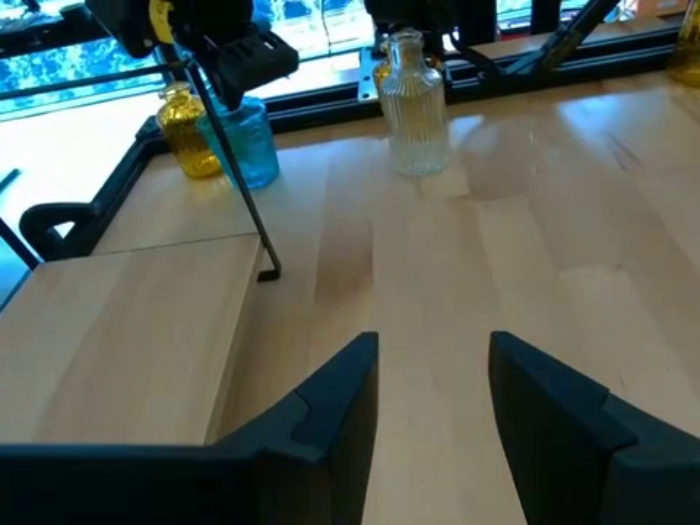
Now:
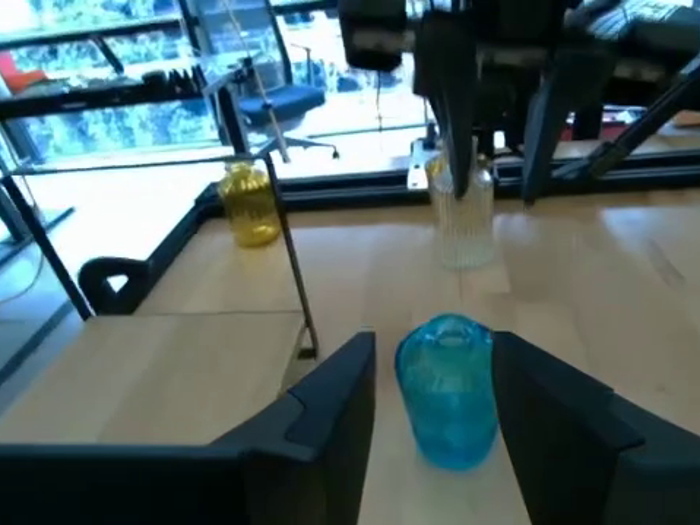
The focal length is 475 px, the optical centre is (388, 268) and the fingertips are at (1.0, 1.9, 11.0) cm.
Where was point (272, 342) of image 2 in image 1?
[229, 266]
